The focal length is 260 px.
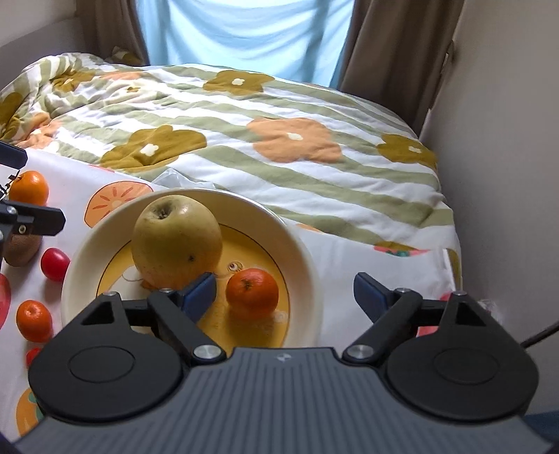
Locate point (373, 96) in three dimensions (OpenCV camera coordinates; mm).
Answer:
(470, -614, 1186)

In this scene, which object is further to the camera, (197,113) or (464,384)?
(197,113)

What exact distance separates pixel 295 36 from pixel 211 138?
95.4 cm

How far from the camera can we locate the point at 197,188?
0.771 ft

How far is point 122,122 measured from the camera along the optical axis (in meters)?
0.719

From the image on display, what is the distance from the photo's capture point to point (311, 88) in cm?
101.0

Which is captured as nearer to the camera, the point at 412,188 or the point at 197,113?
the point at 412,188

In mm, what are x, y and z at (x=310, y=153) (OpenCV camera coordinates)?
(78, -172, 703)

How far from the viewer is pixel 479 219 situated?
0.668 metres

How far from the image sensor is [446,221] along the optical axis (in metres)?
0.543

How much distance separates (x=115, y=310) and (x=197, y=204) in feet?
0.396

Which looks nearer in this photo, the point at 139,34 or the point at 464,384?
the point at 464,384

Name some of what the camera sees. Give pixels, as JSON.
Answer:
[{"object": "kiwi", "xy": [20, 249]}]

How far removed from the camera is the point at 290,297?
0.200 m

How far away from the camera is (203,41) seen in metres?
1.228

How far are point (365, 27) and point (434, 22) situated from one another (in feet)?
1.158

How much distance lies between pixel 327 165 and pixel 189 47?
1.249 m

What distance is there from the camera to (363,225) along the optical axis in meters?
0.529
